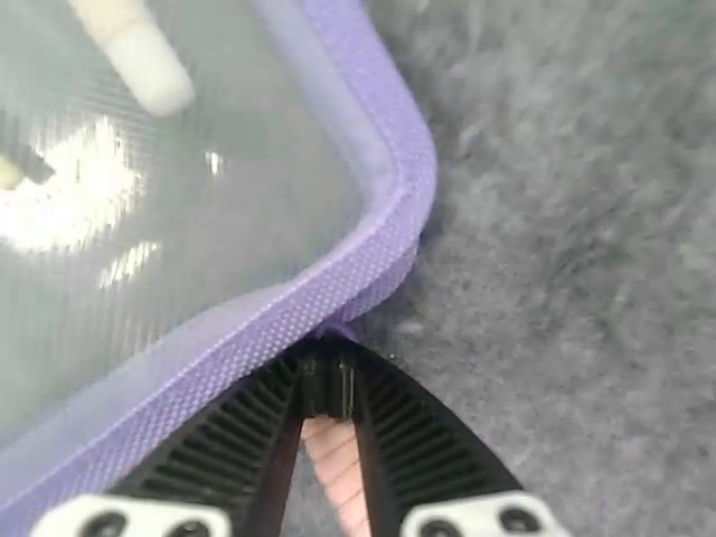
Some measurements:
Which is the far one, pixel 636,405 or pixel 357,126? pixel 636,405
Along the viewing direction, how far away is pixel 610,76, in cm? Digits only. 11.4
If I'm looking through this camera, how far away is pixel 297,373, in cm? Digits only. 11.7
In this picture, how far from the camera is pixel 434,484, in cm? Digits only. 8.5
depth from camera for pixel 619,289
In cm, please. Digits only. 12.9
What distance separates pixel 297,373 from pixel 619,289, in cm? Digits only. 8.4
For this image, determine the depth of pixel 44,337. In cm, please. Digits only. 13.2
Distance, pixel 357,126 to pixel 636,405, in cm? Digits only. 10.7
